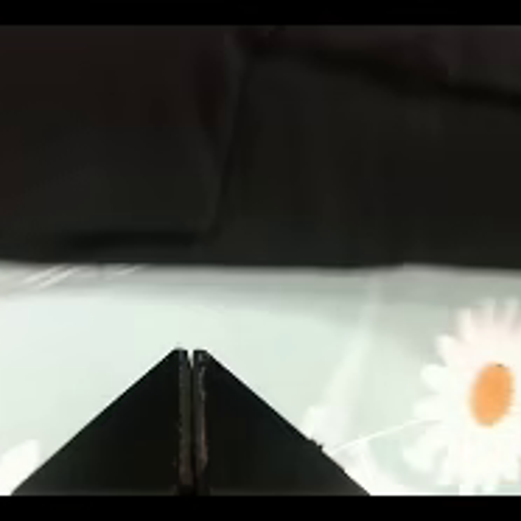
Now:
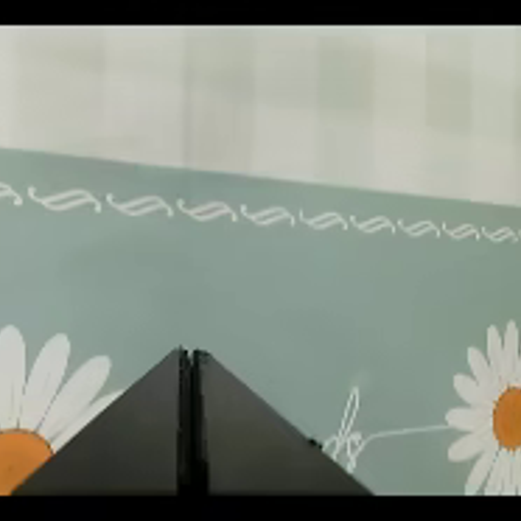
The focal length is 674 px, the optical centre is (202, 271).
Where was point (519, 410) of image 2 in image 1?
[496, 384]
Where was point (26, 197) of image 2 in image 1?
out of view
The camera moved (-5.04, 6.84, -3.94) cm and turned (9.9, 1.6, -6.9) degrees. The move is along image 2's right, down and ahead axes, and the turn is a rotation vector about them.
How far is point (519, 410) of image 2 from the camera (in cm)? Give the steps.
Match in image 1: (496, 384)
Lens distortion: small
With the camera's turn undone = (496, 384) rotated by (-9.9, -1.6, 6.9) degrees = (465, 542)
Disparity in y = 542 - 410 = 132 px
Pixels from centre = 542 - 271 = 271 px
Depth = (focal length * move down - pixels from centre * move ahead) / disparity = (674 * 6.84 - 271 * (-3.94)) / 132 = (4610.16 - (-1067.74)) / 132 = 5677.9 / 132 = 43.0 cm
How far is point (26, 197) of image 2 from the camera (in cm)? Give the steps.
Match in image 1: out of view, so can't triangulate
Estimated depth ~ 28.0 cm
